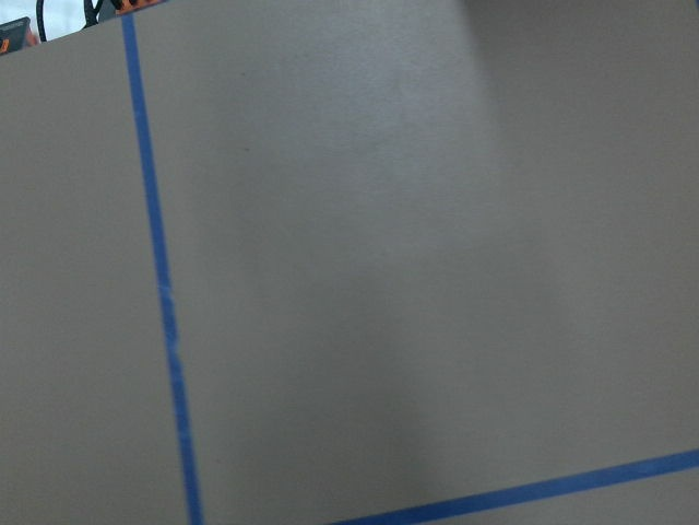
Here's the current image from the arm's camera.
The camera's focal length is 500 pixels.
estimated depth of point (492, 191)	13.3 inches
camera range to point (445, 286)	13.1 inches
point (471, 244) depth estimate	13.2 inches
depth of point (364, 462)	12.7 inches
